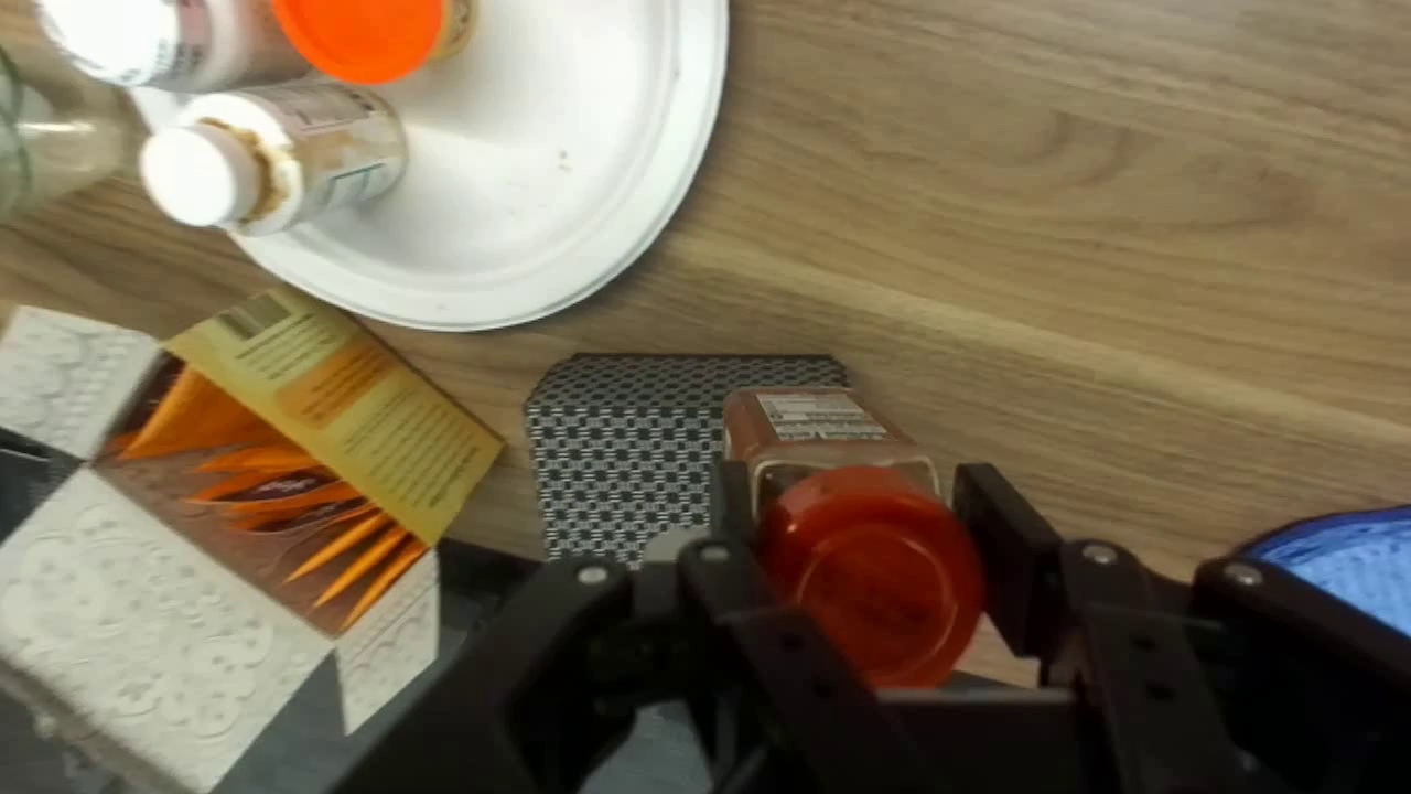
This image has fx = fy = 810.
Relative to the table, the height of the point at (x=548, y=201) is 0 inches.
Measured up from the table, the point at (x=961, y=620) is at 8 inches.
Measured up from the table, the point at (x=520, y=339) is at 0 inches.
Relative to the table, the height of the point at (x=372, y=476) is 3 inches.
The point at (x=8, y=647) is 5 inches above the table.
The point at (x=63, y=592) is 4 inches above the table.
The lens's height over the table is 12 inches.
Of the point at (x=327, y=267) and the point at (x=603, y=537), the point at (x=327, y=267) is lower.
